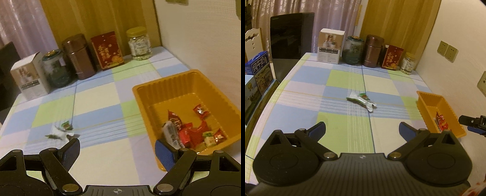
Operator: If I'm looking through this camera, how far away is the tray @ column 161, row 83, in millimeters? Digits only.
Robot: 454
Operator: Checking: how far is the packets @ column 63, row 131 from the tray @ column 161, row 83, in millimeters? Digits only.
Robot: 335
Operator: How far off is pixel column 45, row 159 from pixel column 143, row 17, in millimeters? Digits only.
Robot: 780
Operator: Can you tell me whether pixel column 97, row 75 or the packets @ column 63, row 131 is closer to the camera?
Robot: packets @ column 63, row 131
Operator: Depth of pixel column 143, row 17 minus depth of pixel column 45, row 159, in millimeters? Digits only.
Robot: 635
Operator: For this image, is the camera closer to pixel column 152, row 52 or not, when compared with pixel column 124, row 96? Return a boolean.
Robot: False
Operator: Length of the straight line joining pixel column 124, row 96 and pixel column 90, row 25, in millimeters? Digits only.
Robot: 401
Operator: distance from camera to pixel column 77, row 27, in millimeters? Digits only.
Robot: 688
